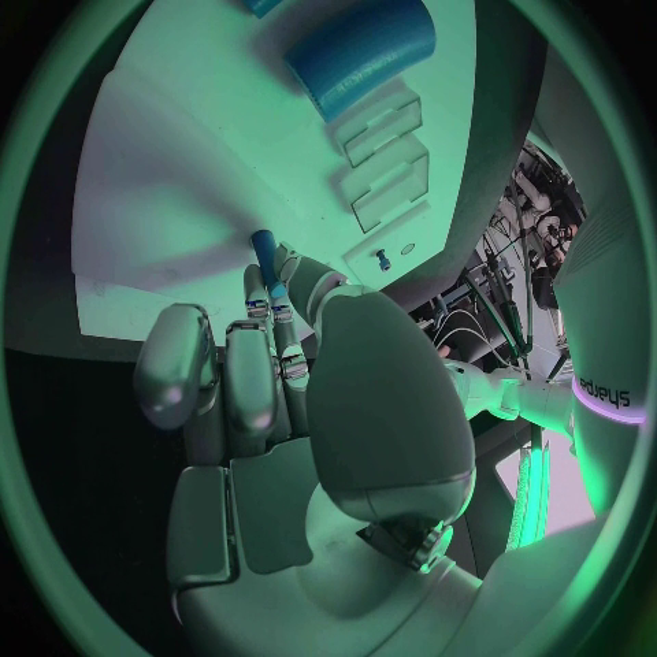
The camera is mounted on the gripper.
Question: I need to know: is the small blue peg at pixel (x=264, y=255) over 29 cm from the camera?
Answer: no

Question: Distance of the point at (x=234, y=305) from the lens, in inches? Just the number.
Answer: 7.9

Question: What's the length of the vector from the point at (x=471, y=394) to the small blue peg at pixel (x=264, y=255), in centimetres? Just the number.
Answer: 43.3

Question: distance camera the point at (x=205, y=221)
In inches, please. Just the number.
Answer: 4.1

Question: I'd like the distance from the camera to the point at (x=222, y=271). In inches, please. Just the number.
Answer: 5.9

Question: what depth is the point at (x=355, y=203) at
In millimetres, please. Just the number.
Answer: 128

